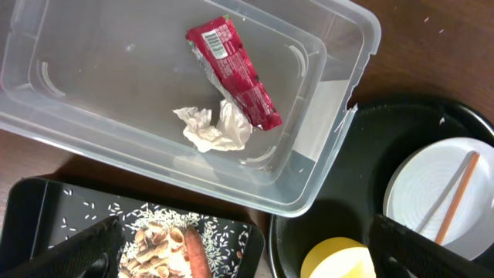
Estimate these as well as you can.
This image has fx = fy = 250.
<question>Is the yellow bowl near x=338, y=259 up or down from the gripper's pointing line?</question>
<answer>down</answer>
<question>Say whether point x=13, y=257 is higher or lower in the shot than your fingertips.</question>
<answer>lower</answer>
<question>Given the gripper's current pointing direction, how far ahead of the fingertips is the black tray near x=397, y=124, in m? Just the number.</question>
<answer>0.239</answer>
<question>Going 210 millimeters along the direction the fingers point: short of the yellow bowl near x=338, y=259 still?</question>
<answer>no</answer>
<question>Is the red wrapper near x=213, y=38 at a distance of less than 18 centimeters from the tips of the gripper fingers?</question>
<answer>no</answer>
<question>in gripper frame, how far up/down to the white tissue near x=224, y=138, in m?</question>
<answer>0.047 down</answer>
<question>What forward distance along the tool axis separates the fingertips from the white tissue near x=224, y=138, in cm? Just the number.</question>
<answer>17.5</answer>
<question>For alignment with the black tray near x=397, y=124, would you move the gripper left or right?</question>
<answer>right</answer>
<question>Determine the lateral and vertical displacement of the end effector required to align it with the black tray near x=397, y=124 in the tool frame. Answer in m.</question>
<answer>0.201 right, 0.057 down</answer>
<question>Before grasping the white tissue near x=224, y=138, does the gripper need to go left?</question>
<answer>yes</answer>
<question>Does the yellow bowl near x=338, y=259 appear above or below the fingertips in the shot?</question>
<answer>below</answer>
